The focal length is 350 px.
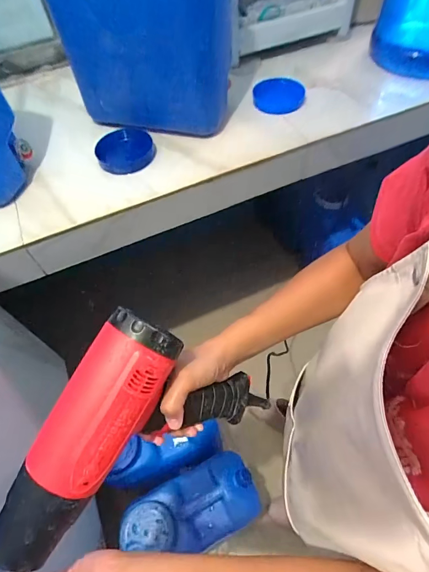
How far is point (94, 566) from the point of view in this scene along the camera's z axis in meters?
0.331

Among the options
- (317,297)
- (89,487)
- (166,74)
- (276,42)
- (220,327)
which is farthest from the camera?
(220,327)

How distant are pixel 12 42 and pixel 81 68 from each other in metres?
0.486

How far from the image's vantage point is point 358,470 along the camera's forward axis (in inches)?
10.30

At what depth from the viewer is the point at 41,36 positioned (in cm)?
95.2

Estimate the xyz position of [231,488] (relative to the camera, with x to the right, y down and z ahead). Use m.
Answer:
(0.040, 0.469, 0.815)

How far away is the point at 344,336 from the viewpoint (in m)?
0.354

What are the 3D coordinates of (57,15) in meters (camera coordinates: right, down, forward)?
(-0.275, -0.475, 0.617)

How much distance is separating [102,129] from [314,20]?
781 millimetres

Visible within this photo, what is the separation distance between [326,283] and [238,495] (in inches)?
25.42

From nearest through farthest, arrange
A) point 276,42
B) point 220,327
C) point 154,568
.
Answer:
point 154,568 → point 276,42 → point 220,327

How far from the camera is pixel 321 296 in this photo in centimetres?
40.3

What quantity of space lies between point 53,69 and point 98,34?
396 millimetres

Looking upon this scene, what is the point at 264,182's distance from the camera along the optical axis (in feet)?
2.651

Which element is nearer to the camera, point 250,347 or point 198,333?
point 250,347

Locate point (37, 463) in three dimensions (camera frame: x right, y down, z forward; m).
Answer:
(-0.144, 0.145, 0.287)

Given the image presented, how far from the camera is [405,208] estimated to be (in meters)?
0.303

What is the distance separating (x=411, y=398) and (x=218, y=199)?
619 mm

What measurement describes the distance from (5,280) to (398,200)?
0.678 meters

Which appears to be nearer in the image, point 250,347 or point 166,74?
point 250,347

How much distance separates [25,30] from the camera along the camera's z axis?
94.4 centimetres

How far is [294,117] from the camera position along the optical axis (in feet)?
3.235
